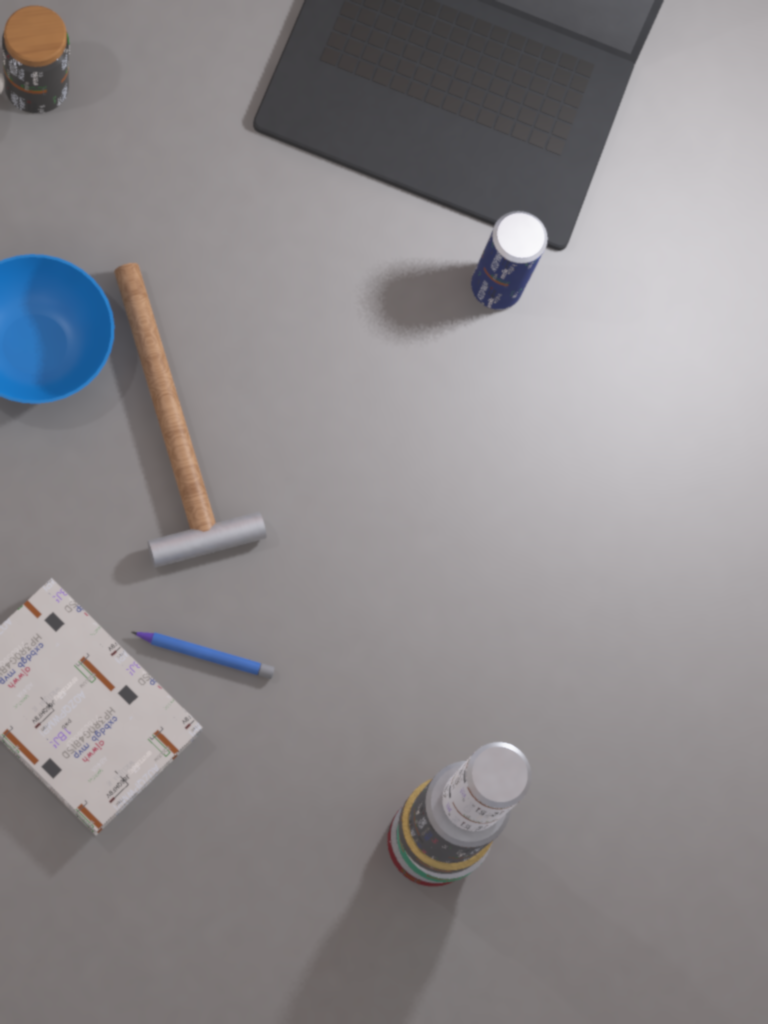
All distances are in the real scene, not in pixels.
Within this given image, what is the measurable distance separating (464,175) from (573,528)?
0.379m

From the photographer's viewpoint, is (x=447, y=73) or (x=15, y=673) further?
(x=447, y=73)

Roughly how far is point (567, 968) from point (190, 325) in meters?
0.718

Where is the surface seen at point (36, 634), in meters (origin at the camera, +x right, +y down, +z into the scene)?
(-0.322, 0.114, 2.210)

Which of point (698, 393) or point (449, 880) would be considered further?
point (698, 393)

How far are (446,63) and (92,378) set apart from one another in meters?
0.509

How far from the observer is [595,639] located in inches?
90.86

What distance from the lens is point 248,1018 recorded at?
2.166 metres

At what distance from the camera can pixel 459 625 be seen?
2.294 meters

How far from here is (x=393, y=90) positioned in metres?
2.429

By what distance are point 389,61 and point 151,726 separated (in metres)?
0.733

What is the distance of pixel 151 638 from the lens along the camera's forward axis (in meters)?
2.241

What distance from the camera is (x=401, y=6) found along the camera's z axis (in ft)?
8.058

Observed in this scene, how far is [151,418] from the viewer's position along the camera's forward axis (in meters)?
2.311

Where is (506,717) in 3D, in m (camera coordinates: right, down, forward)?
(0.117, 0.196, 2.275)

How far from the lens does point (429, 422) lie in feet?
7.701
